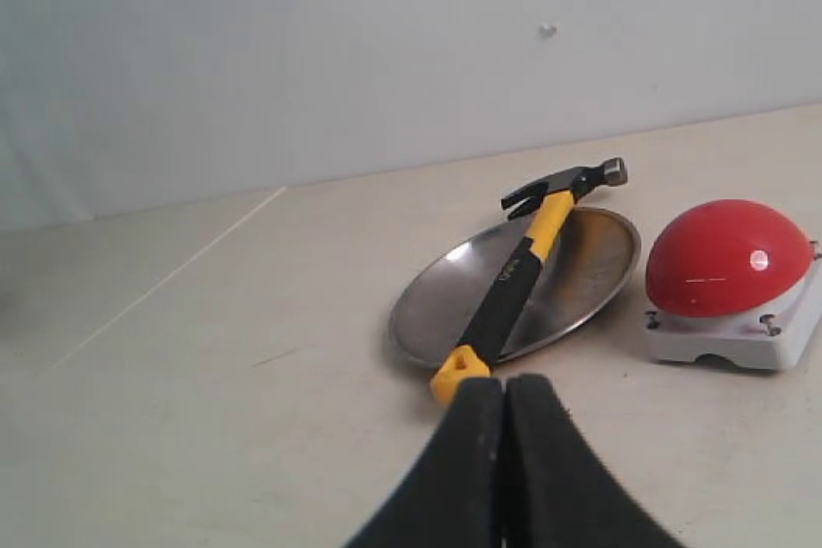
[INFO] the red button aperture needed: 8.6 centimeters.
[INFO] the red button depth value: 41.0 centimeters.
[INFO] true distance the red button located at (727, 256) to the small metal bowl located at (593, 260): 17.8 centimeters.
